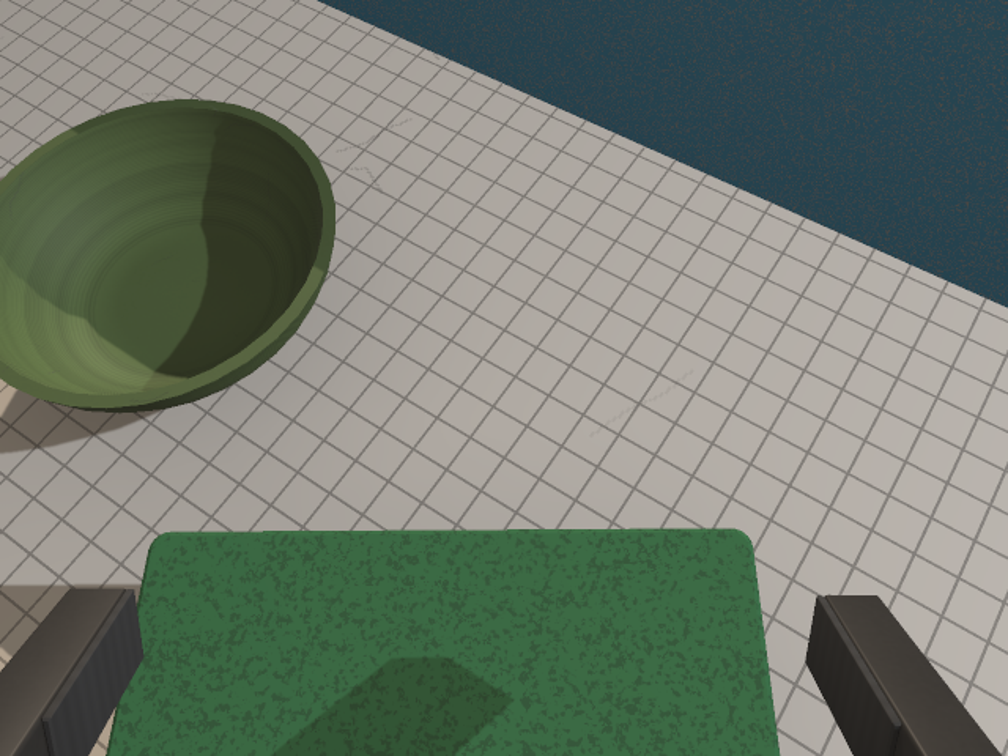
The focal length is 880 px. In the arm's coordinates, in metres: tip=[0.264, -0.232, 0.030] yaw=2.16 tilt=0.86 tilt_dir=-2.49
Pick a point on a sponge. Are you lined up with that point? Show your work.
Sponge: pixel (449, 644)
Spot straight below the gripper: (495, 680)
Offset right in the picture ≈ -0.007 m
Offset up in the picture ≈ 0.006 m
Picture right, in the arm's axes = (cos(yaw), sin(yaw)) = (cos(2.16), sin(2.16)) = (-0.556, 0.831)
Picture up, in the arm's axes = (-sin(yaw), cos(yaw)) = (-0.831, -0.556)
Move = offset right × picture right + offset up × picture up = -0.007 × (-0.556, 0.831) + 0.006 × (-0.831, -0.556) = (-0.001, -0.009) m
New position = tip + move = (0.264, -0.232) + (-0.001, -0.009) = (0.263, -0.241) m
Length of the move = √((-0.001)² + (-0.009)²) = 0.009 m
Lined up (within 0.02 m)? 0.009 < 0.02, so yes
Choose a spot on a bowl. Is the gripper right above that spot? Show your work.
Bowl: pixel (158, 254)
Spot straight below the gripper: (495, 680)
Offset right in the picture ≈ -0.089 m
Offset up in the picture ≈ 0.113 m
Picture right, in the arm's axes = (cos(yaw), sin(yaw)) = (cos(2.16), sin(2.16)) = (-0.556, 0.831)
Picture up, in the arm's axes = (-sin(yaw), cos(yaw)) = (-0.831, -0.556)
Move = offset right × picture right + offset up × picture up = -0.089 × (-0.556, 0.831) + 0.113 × (-0.831, -0.556) = (-0.044, -0.137) m
New position = tip + move = (0.264, -0.232) + (-0.044, -0.137) = (0.220, -0.369) m
Length of the move = √((-0.044)² + (-0.137)²) = 0.144 m
Lined up (within 0.02 m)? 0.144 ≥ 0.02, so no
